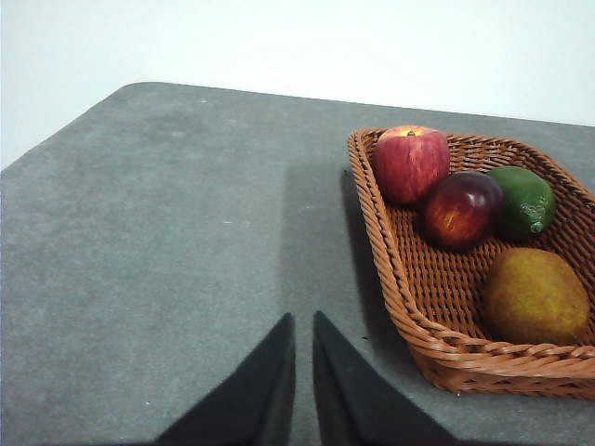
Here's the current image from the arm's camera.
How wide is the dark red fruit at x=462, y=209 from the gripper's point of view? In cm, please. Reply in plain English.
Width-wise, the dark red fruit at x=462, y=209 comes in at 6.8 cm.
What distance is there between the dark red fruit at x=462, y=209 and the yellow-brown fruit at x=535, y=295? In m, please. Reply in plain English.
A straight line from the dark red fruit at x=462, y=209 to the yellow-brown fruit at x=535, y=295 would be 0.091 m long.
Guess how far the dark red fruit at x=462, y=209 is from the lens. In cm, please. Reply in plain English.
From the lens, the dark red fruit at x=462, y=209 is about 32.0 cm away.
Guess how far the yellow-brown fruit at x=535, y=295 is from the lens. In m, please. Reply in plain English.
The estimated depth of the yellow-brown fruit at x=535, y=295 from the camera is 0.246 m.
